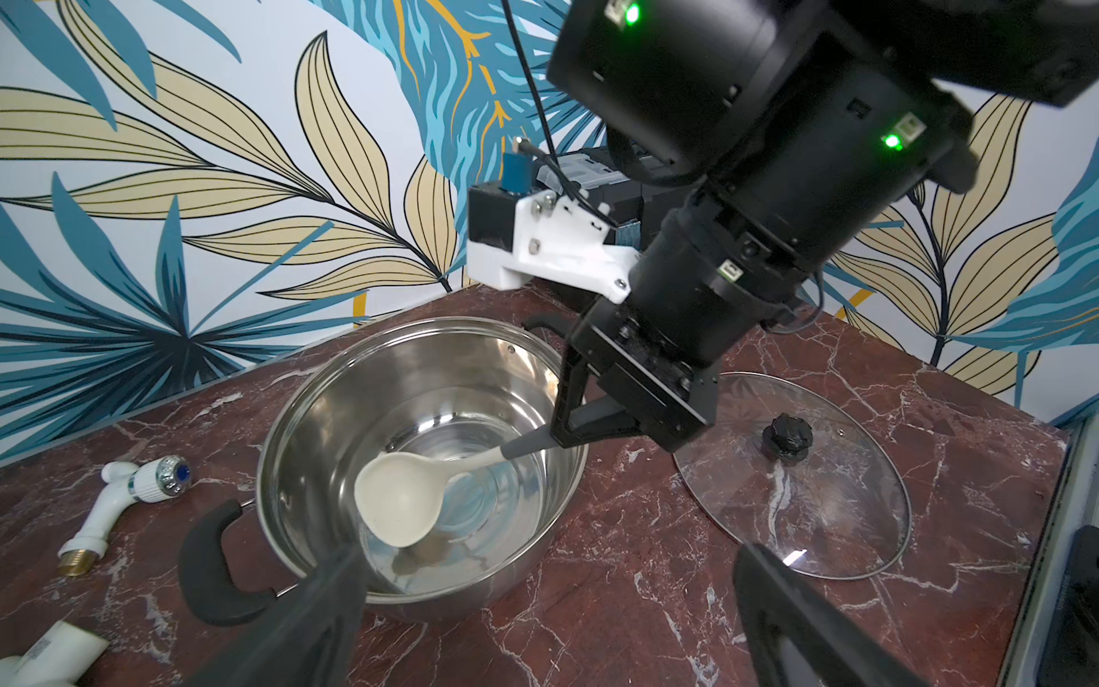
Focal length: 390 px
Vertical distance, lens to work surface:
0.378 m
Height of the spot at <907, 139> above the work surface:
0.348 m
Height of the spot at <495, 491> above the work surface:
0.000 m
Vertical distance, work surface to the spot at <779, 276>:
0.304 m
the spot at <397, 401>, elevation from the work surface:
0.049 m
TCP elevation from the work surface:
0.277 m
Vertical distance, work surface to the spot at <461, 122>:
0.231 m
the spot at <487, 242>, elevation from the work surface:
0.284 m
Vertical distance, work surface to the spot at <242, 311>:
0.063 m
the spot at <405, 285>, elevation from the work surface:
0.020 m
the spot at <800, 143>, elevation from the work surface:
0.344 m
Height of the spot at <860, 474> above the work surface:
0.000 m
